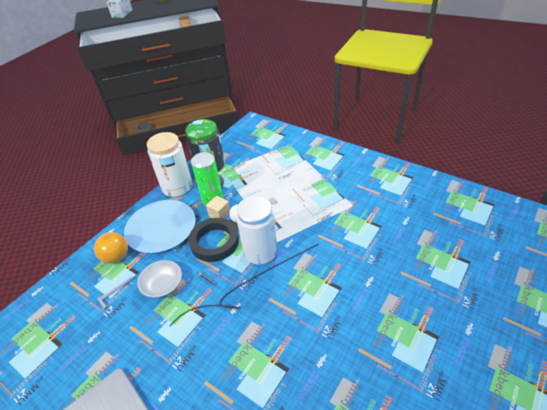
- Straight-line distance, the hex key near (111,292) to the can near (206,177)?
- Approx. 32 cm.
- How far is the spot at (273,126) to the spot at (405,165)?
- Approx. 41 cm.
- Estimate depth: the spot at (273,126).
- Approx. 122 cm.
